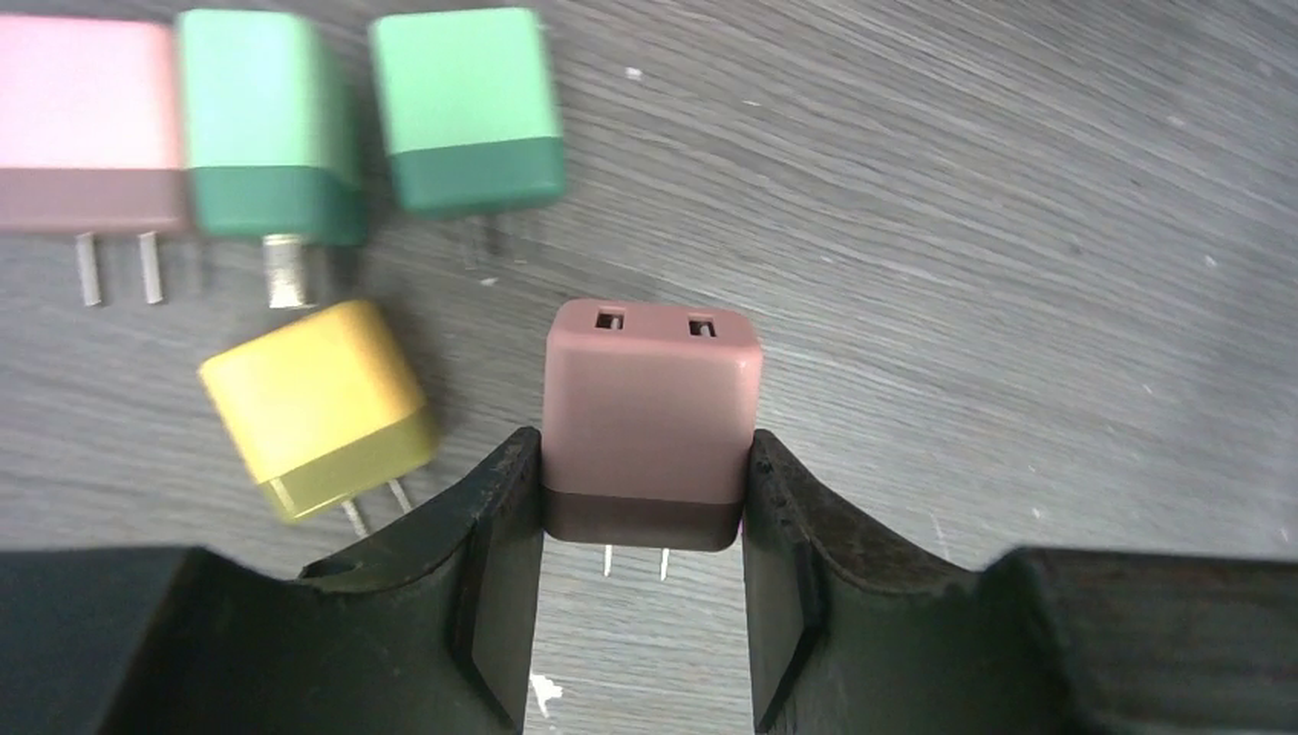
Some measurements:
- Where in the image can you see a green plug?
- (x=459, y=107)
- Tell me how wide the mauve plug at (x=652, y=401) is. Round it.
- 4 cm
